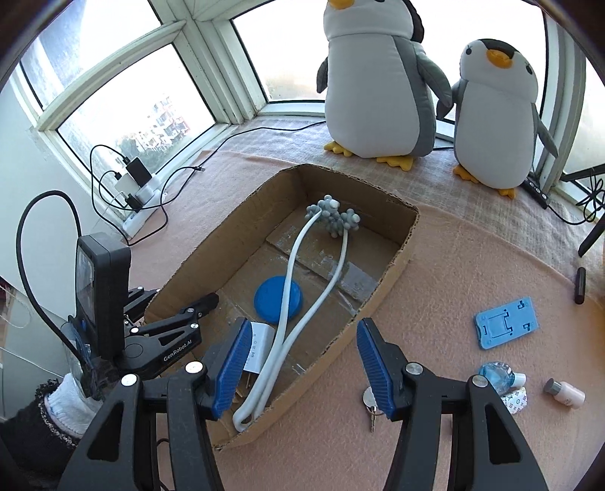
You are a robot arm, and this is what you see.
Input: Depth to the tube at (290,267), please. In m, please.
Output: about 0.203 m
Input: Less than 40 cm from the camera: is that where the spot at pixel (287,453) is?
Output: yep
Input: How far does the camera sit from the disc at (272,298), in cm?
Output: about 23.1 cm
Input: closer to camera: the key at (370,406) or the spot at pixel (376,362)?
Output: the spot at pixel (376,362)
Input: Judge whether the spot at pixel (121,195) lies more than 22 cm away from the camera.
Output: yep
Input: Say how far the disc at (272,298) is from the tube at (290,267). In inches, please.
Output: about 1.9 in
